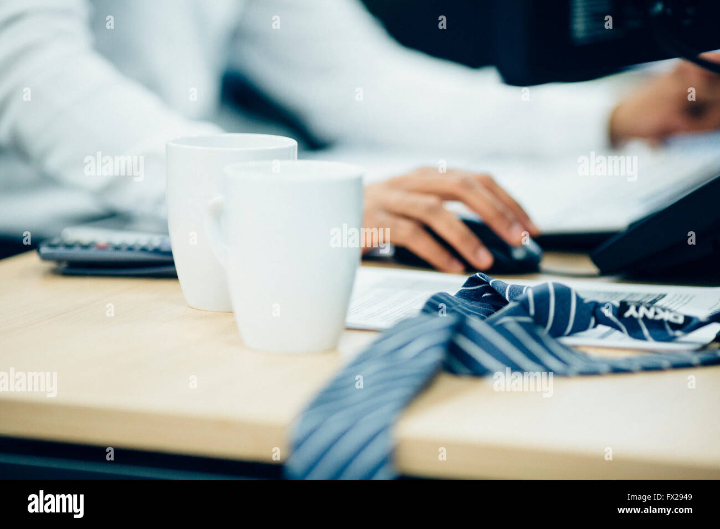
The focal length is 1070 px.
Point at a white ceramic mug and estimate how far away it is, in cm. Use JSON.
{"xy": [289, 249], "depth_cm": 59.5}
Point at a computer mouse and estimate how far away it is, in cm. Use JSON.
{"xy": [495, 248], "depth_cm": 79.4}
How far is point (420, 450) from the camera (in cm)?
52.6
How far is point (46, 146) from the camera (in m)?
1.040
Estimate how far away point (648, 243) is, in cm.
74.9
